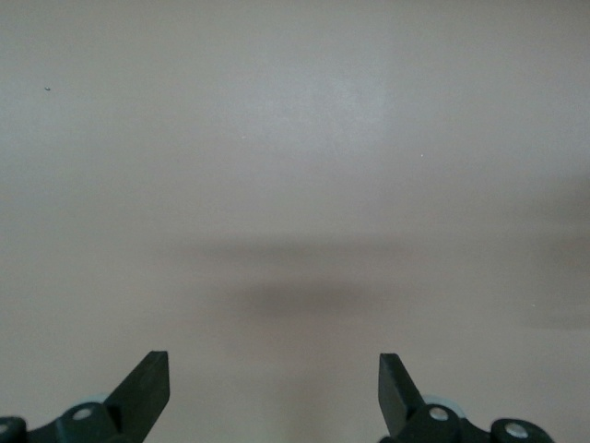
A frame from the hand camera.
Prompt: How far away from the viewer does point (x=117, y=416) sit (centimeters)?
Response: It's roughly 11.2 cm from the lens.

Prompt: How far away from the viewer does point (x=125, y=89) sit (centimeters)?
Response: It's roughly 54.0 cm from the lens.

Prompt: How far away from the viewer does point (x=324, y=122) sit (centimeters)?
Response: It's roughly 53.8 cm from the lens.

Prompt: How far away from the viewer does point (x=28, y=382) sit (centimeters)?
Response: It's roughly 63.8 cm from the lens.

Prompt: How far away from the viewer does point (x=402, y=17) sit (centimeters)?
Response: It's roughly 50.7 cm from the lens.

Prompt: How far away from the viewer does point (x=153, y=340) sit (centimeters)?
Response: It's roughly 61.6 cm from the lens.

